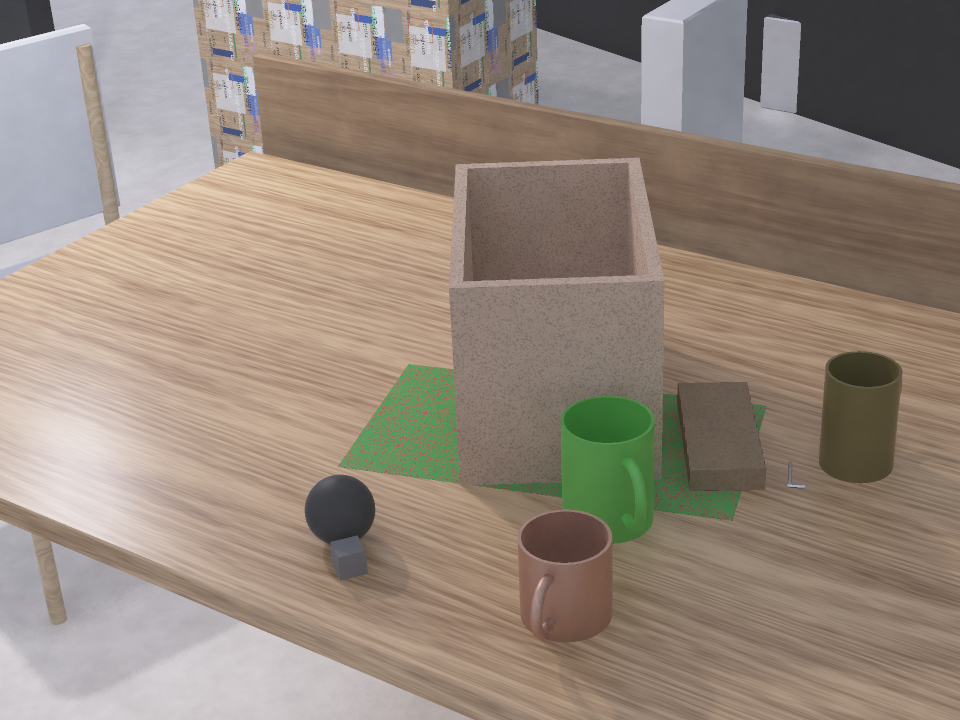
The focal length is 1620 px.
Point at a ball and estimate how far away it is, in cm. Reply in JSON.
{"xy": [339, 508], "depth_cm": 149.0}
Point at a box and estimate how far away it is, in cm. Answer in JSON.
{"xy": [720, 437], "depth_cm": 161.9}
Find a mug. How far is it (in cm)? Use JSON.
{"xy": [609, 467], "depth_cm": 147.1}
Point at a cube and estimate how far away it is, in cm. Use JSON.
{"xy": [349, 557], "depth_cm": 147.4}
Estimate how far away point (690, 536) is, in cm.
151.9
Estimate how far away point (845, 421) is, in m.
1.556
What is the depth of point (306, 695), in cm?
252.1
